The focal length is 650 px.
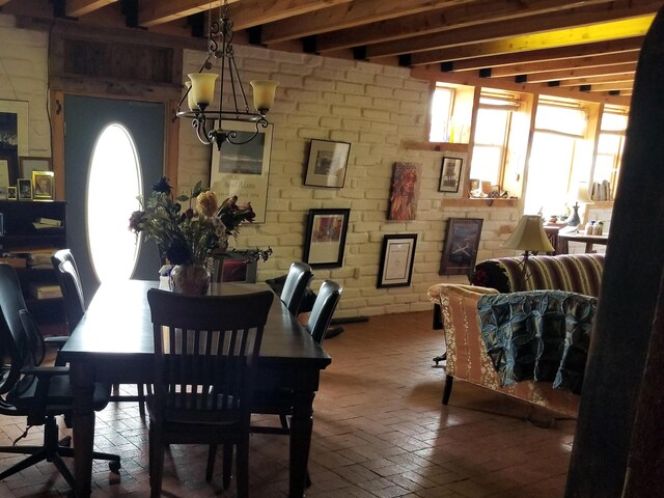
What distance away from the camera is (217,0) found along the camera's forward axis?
3578 millimetres

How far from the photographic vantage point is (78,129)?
15.3 feet

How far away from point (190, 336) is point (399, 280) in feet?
13.1

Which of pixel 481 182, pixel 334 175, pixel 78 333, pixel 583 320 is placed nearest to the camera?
pixel 78 333

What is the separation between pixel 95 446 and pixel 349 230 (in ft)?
11.0

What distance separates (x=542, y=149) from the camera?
7.73 meters

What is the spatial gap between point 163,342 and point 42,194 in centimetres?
245

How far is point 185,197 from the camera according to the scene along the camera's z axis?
3.05 metres

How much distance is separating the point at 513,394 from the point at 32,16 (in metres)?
3.96

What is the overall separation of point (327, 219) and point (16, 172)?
8.37ft

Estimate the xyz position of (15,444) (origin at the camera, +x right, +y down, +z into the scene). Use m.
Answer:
(-1.54, 0.95, 3.16)

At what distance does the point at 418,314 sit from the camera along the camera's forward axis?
6.58 meters

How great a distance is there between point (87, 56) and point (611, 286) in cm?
484

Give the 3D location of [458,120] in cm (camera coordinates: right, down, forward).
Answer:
(132, -135, 680)

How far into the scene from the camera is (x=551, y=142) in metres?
7.78

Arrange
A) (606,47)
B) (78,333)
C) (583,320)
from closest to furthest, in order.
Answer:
(78,333)
(583,320)
(606,47)

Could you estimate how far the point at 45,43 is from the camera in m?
4.48

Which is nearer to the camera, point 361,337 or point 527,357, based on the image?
point 527,357

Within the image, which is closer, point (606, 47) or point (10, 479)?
point (10, 479)

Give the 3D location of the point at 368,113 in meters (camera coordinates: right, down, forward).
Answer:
(0.34, -1.25, 5.96)

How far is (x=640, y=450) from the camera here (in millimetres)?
392

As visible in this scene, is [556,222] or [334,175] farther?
[556,222]

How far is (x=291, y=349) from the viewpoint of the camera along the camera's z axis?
2650mm
